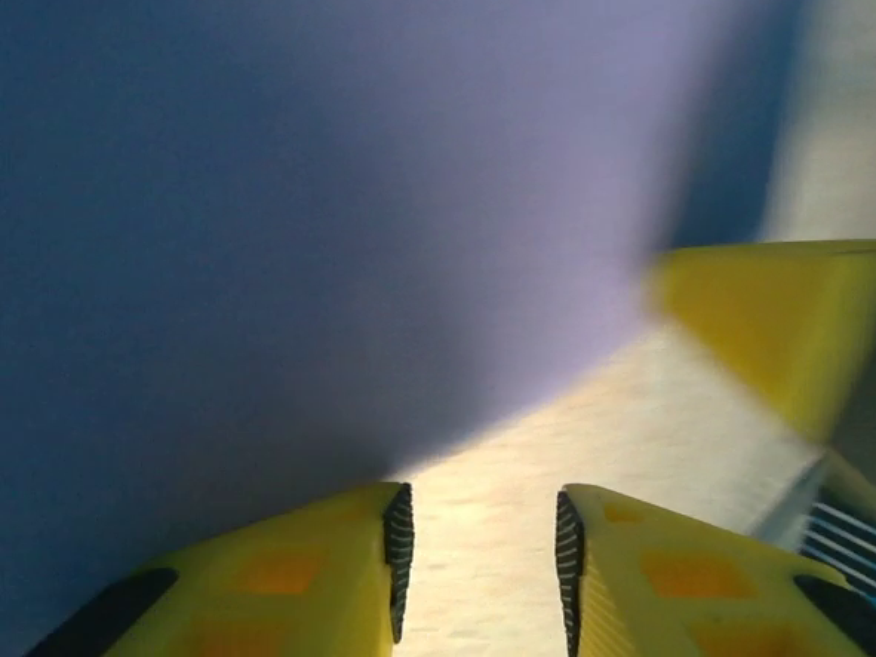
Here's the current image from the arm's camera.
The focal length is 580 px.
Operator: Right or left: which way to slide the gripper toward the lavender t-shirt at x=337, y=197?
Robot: left
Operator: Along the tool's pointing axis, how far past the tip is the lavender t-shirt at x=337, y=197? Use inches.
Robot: 1.0 in
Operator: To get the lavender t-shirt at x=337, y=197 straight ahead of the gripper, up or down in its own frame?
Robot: up
